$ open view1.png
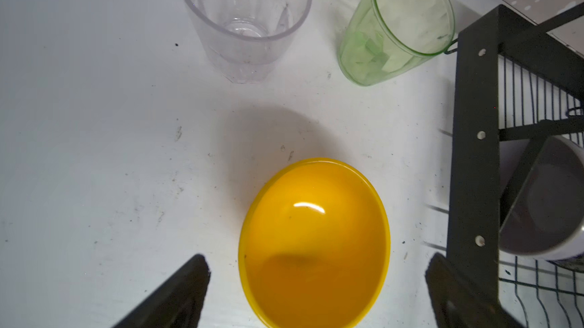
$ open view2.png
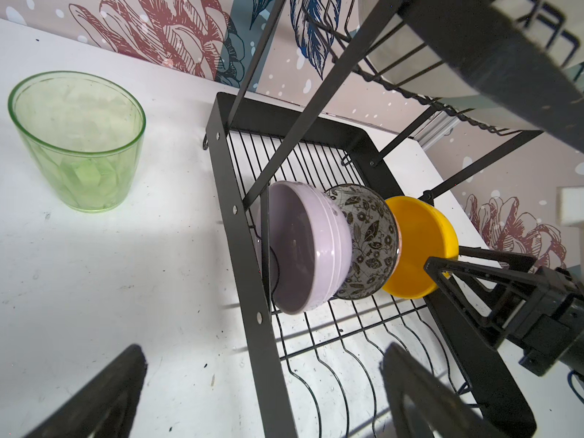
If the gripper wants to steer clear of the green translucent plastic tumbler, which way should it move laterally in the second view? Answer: right
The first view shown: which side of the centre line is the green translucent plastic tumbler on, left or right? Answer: right
